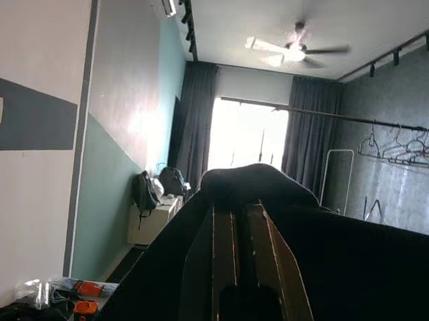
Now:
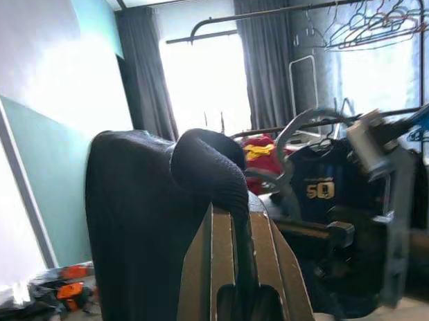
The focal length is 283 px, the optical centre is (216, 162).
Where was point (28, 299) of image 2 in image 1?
[45, 301]
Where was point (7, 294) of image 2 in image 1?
[29, 290]
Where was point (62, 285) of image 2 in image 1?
[78, 299]
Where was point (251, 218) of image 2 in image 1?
on the gripper
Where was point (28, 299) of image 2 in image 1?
[46, 302]
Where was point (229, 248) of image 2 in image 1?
on the gripper
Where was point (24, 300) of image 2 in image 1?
[42, 302]
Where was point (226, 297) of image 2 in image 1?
on the gripper
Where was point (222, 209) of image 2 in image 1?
on the gripper
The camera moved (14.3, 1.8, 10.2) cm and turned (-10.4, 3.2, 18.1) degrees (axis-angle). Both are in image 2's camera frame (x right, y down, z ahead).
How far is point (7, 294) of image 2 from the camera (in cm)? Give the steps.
Match in image 1: (29, 290)
Lens distortion: small
Without the rotation = (29, 290) rotated by (10.4, -3.2, -18.1) degrees = (62, 286)
Disparity in x = 62 - 7 = 55 px
Pixels from centre = 62 - 216 = -154 px
Depth = (focal length * move right - pixels from centre * move ahead) / disparity = (283 * 14.3 - (-154) * 10.2) / 55 = (4046.9 - (-1570.8)) / 55 = 5617.7 / 55 = 102.1 cm
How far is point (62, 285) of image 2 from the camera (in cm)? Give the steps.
Match in image 1: (78, 299)
Lens distortion: small
Without the rotation = (78, 299) rotated by (10.4, -3.2, -18.1) degrees = (110, 279)
Disparity in x = 110 - 62 = 48 px
Pixels from centre = 110 - 216 = -106 px
Depth = (focal length * move right - pixels from centre * move ahead) / disparity = (283 * 14.3 - (-106) * 10.2) / 48 = (4046.9 - (-1081.2)) / 48 = 5128.1 / 48 = 106.8 cm
